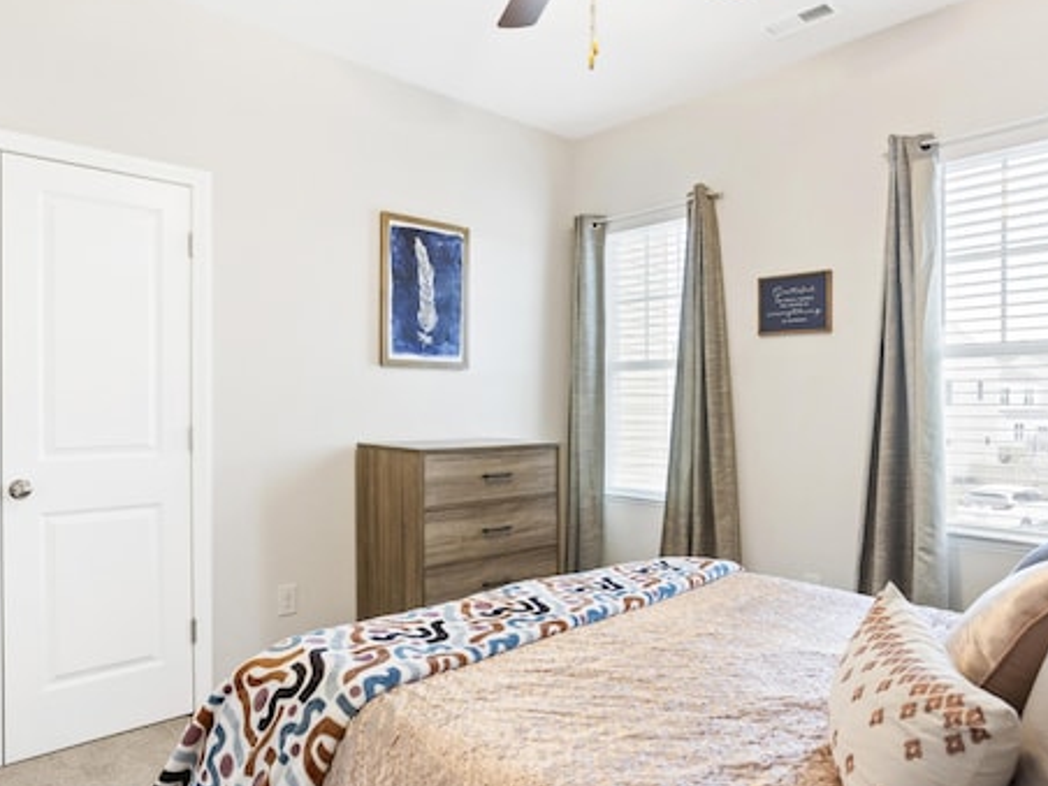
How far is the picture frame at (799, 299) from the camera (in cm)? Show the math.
Edges: (757, 303), (832, 303)
Real size ≈ 32.7 cm
Size in pixels = 832 − 757 = 75 px
Focal length ≈ 750 px
Depth = focal length × real size / size in pixels = 750 × 32.7 / 75 = 327.0 cm
